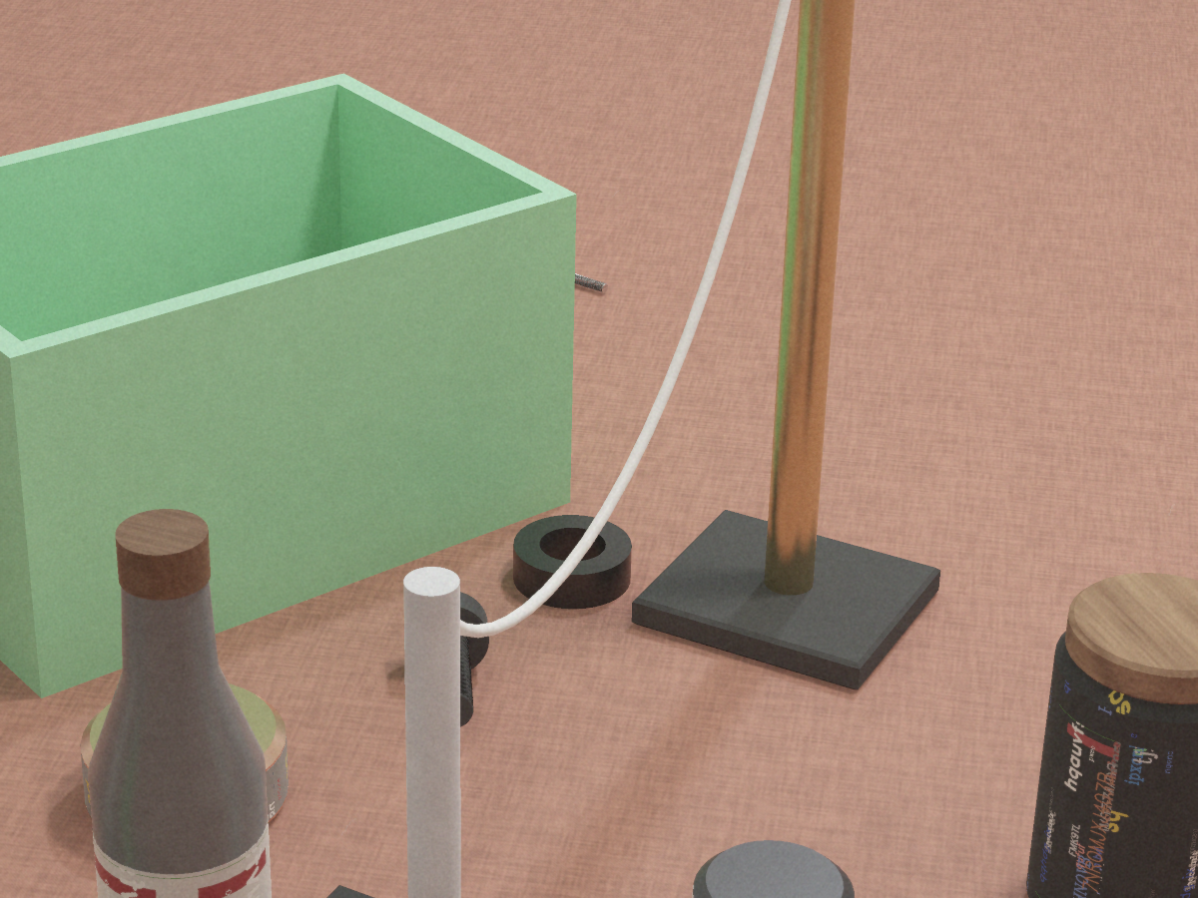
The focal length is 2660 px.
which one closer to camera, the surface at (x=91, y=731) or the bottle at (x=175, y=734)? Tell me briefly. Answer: It's the bottle at (x=175, y=734).
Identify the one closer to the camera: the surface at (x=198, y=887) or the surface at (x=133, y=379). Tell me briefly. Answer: The surface at (x=198, y=887) is nearer the lens.
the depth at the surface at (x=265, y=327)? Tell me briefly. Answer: It's roughly 118.9 cm from the lens.
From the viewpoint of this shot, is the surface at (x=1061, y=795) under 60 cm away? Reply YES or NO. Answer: NO
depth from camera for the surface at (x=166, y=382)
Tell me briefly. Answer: Approximately 116.6 cm.
